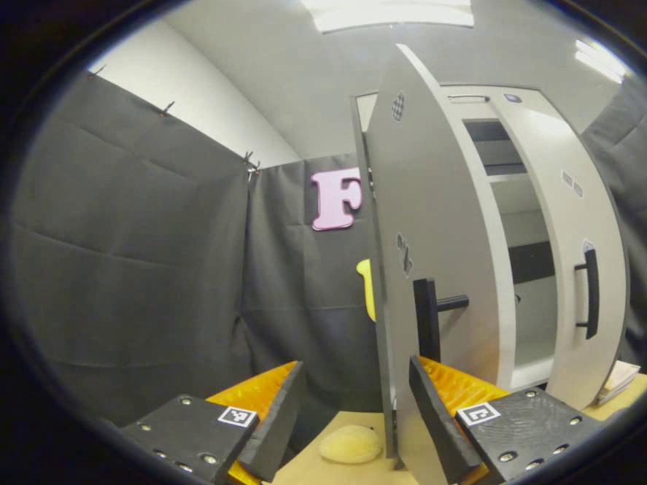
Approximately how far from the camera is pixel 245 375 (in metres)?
0.778

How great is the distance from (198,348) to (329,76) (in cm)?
241.8

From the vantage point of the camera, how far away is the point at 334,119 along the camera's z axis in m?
2.287

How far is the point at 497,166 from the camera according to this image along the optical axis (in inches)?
21.01

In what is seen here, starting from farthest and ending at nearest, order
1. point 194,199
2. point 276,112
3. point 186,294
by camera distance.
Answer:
point 276,112, point 194,199, point 186,294

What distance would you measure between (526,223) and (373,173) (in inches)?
20.34

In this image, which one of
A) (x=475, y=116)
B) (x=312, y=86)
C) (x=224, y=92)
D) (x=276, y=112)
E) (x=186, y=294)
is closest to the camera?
(x=475, y=116)

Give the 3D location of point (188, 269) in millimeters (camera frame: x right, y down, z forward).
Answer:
(-498, 109, 748)

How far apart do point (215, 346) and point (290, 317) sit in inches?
13.07

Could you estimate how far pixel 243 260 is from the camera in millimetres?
1006

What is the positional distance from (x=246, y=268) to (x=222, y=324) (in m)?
0.302

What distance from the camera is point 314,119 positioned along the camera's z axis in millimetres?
2283

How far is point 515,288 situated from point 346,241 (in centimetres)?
63.8

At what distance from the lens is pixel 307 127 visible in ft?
7.995

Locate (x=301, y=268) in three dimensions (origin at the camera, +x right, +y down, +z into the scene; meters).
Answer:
(-0.089, 0.119, 0.930)

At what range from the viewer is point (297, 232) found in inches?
39.11

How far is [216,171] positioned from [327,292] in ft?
2.623

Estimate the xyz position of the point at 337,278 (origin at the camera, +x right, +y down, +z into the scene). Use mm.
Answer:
(51, 155, 877)

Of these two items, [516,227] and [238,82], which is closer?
[516,227]

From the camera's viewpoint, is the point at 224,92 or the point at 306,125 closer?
the point at 224,92

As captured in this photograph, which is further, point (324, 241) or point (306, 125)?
point (306, 125)

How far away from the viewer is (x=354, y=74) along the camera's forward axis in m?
1.599

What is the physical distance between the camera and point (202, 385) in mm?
600
